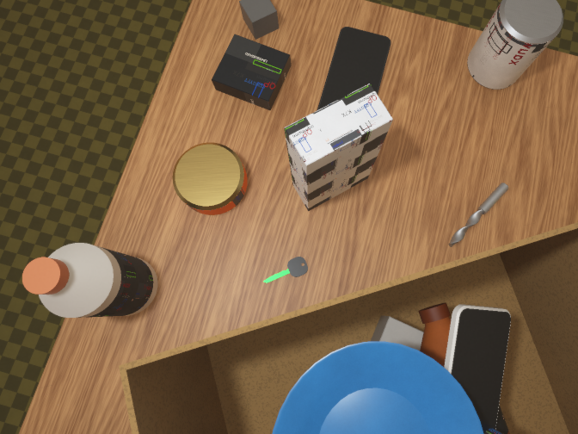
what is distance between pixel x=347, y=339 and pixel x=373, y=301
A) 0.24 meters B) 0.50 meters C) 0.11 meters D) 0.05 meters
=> D
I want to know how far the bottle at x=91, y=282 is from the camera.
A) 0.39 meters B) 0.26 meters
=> A
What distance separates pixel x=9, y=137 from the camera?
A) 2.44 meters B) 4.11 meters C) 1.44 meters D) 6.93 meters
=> C
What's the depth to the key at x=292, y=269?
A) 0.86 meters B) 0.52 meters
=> B
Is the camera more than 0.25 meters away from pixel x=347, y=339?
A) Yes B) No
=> A
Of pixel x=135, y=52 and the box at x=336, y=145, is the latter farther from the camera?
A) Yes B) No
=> B
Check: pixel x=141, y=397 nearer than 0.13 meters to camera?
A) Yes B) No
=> B
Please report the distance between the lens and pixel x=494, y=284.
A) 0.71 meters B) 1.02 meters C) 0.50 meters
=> C
